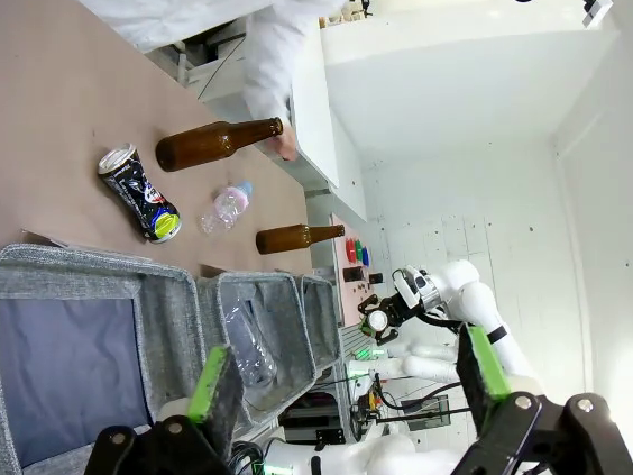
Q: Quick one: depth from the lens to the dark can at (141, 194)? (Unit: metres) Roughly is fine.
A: About 0.46m.
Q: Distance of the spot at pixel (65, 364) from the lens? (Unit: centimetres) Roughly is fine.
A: About 34cm.
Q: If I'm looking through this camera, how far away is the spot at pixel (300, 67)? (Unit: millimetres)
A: About 1518mm.
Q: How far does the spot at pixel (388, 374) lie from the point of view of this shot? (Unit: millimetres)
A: About 2040mm.
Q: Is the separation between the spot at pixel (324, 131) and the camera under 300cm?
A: Yep.
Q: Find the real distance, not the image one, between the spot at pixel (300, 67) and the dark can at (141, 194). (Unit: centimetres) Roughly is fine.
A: About 123cm.
